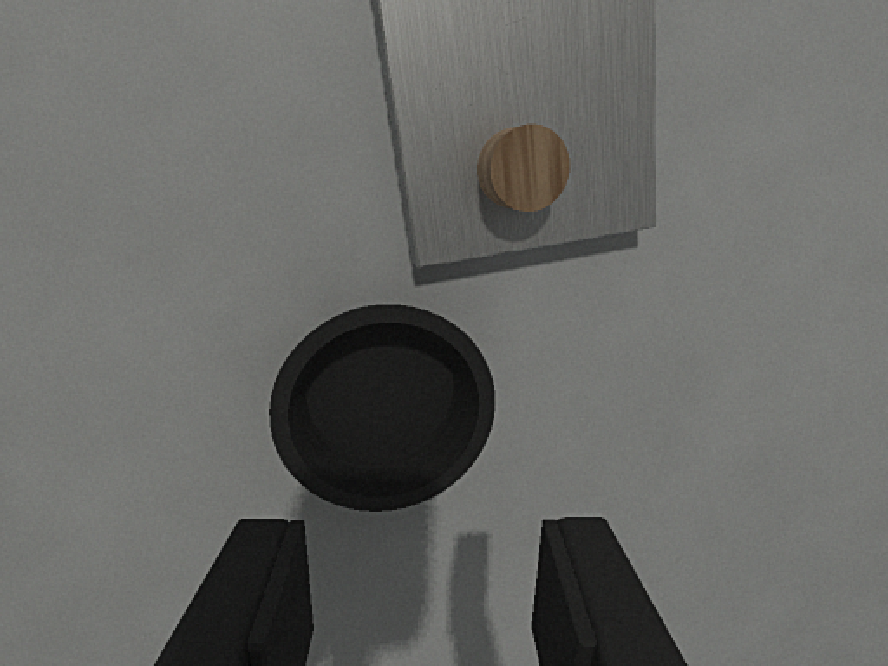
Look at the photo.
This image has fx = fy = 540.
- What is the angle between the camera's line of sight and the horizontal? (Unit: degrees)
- 69°
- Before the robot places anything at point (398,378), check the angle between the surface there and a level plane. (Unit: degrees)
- 0°
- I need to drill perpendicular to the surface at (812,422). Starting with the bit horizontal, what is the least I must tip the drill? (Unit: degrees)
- 90°
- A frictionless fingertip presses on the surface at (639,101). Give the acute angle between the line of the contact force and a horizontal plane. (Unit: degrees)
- 90°
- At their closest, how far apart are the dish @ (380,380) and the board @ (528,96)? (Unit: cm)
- 1 centimetre
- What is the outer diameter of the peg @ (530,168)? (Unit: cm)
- 2 centimetres
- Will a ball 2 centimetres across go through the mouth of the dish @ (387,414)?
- yes
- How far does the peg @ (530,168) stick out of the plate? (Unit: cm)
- 1 centimetre
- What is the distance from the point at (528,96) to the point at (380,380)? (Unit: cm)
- 8 centimetres
